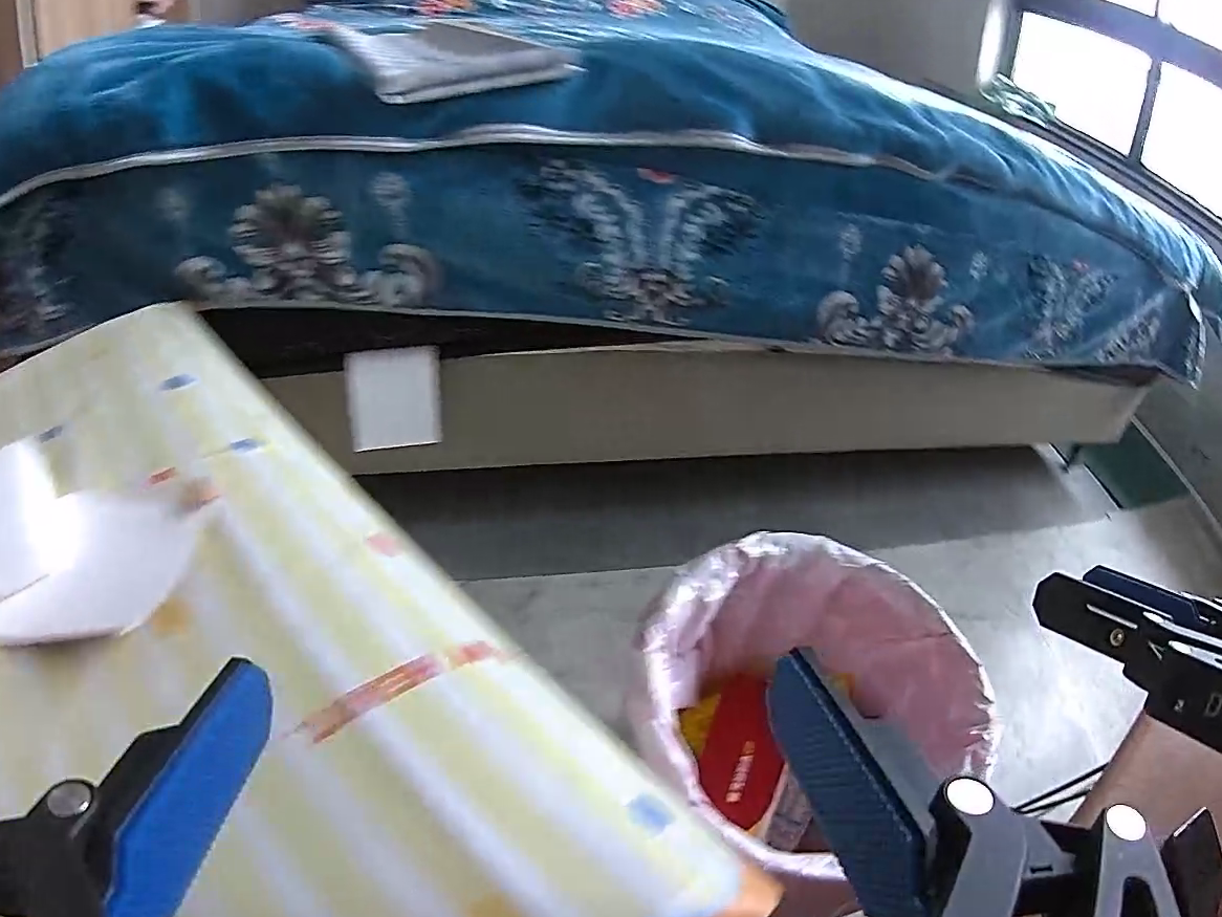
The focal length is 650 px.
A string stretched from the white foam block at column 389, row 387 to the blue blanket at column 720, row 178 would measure 348 mm.
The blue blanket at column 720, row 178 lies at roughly 465 mm from the camera.
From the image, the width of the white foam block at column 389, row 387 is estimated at 86 mm.
